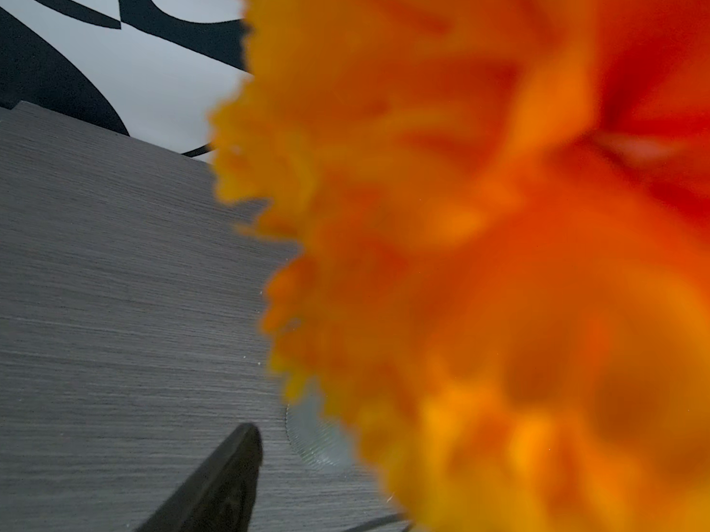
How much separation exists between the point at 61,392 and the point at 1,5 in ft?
1.072

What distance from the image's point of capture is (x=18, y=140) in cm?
33.7

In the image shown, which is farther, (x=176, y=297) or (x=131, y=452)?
(x=176, y=297)

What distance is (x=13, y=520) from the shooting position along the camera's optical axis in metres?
0.213

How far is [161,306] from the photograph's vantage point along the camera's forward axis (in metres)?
0.313

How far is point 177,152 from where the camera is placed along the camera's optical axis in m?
0.425

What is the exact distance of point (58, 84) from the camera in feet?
1.169

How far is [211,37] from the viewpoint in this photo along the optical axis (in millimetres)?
329

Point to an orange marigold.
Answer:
[525, 281]

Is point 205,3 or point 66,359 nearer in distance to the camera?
point 66,359

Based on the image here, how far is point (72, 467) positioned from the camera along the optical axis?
23.5 centimetres

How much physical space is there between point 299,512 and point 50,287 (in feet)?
0.898

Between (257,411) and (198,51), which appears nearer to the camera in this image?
(257,411)

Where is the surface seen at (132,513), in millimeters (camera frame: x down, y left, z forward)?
(161, 154, 235)

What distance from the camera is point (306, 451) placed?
285 mm

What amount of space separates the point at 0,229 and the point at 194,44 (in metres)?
0.234

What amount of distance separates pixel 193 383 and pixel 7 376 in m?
0.120

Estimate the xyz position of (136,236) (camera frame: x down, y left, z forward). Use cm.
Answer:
(-2.9, 22.2, 33.8)
